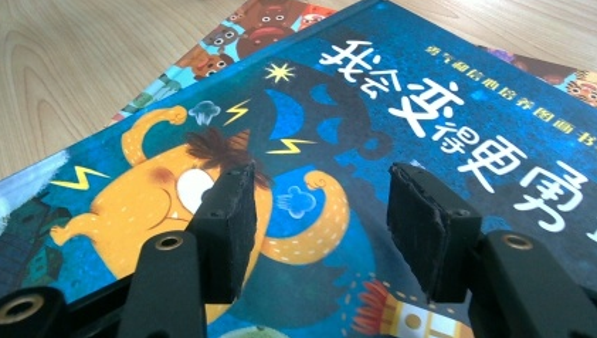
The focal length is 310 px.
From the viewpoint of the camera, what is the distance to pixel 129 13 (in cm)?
27.7

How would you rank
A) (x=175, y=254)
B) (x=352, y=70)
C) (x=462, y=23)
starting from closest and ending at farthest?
(x=175, y=254), (x=352, y=70), (x=462, y=23)

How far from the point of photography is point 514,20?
0.234 meters

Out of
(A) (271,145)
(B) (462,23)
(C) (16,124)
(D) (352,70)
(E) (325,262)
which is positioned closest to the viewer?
(E) (325,262)

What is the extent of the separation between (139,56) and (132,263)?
18.4 centimetres

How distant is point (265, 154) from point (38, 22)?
0.291 metres

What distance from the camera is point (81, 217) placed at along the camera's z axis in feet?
0.429

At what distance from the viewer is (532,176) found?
0.128 metres

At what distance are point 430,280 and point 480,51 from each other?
0.516 ft

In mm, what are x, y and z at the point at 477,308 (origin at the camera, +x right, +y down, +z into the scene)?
(36, 28, 62)

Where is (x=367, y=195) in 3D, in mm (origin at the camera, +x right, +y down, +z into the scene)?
(29, 11, 128)

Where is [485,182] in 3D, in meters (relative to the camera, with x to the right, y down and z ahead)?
(0.078, 0.006, 0.128)

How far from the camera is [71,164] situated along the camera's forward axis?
0.484 feet

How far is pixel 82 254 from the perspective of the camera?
122mm

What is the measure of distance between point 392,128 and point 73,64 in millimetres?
250

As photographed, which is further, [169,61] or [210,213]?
[169,61]

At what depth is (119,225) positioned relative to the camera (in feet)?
0.419

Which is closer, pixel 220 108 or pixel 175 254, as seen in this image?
pixel 175 254

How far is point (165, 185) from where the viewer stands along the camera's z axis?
0.137 metres

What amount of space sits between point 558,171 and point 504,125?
0.094 ft

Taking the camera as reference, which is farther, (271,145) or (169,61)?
(169,61)

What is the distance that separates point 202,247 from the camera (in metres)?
0.072
